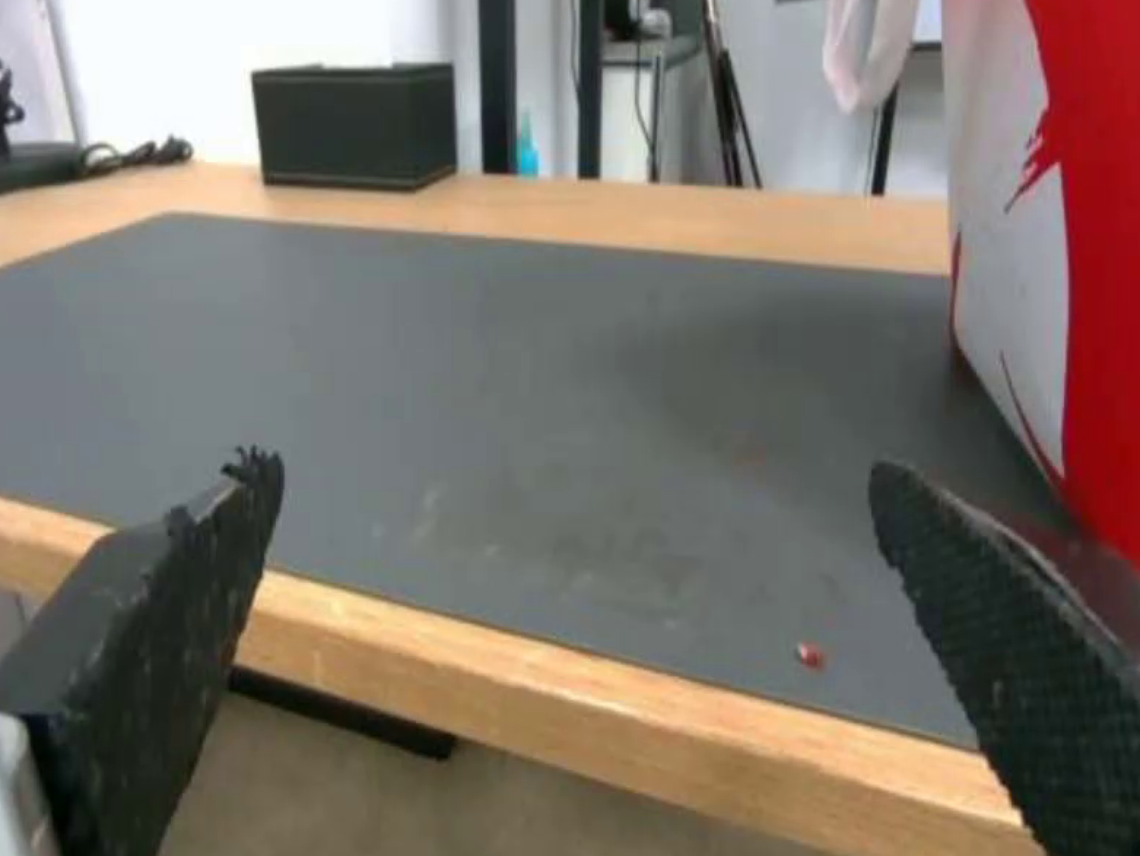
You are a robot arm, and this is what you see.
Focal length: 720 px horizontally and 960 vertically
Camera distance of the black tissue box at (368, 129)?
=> About 788 millimeters.
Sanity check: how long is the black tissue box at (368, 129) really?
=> About 228 millimeters.
